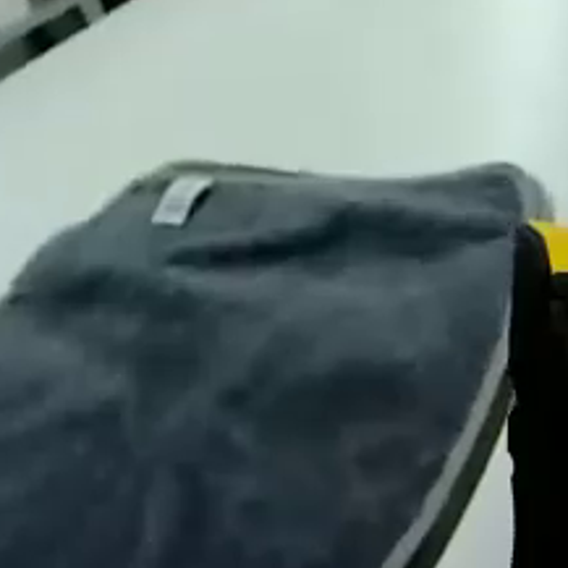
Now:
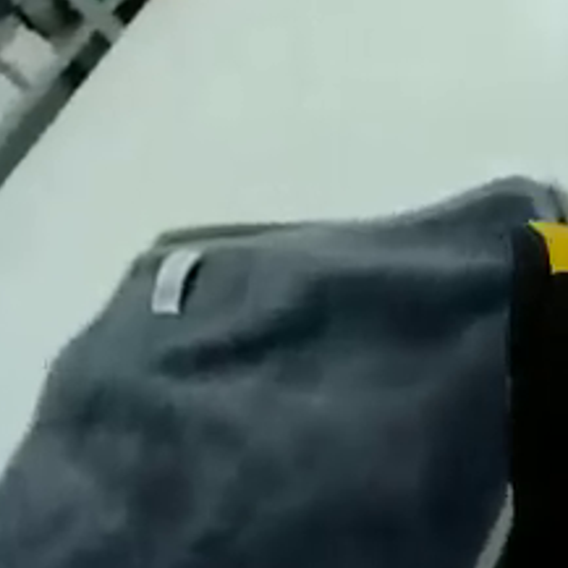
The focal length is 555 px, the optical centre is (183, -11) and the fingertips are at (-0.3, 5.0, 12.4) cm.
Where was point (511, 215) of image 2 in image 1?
[500, 186]
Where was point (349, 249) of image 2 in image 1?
[363, 193]
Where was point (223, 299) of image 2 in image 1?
[236, 218]
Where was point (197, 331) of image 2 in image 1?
[211, 236]
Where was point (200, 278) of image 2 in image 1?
[209, 201]
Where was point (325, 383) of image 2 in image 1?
[344, 280]
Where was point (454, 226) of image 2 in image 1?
[451, 188]
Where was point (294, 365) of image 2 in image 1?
[315, 264]
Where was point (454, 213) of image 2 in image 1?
[451, 181]
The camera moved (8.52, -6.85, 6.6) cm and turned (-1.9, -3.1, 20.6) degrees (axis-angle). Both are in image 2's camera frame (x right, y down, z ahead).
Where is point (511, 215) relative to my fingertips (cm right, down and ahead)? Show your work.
Same point in image 1: (500, 186)
Lens distortion: too large to triangulate
Depth by eye ≈ 19.6 cm
Right of the camera ≈ 14.3 cm
Down from the camera ≈ 9.9 cm
From the fingertips = (right, down, depth) - fingertips = (14.3, 9.9, 19.6) - (-0.3, 5.0, 12.4) = (14.6, 4.9, 7.2) cm
Between the fingers? no
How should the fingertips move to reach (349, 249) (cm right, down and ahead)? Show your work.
Same point in image 1: (363, 193)
Lens distortion: too large to triangulate
Depth by eye ≈ 25.8 cm
Right of the camera ≈ 8.7 cm
Down from the camera ≈ 13.6 cm
From the fingertips = (right, down, depth) - fingertips = (8.7, 13.6, 25.8) - (-0.3, 5.0, 12.4) = (9.0, 8.6, 13.4) cm
Between the fingers? no
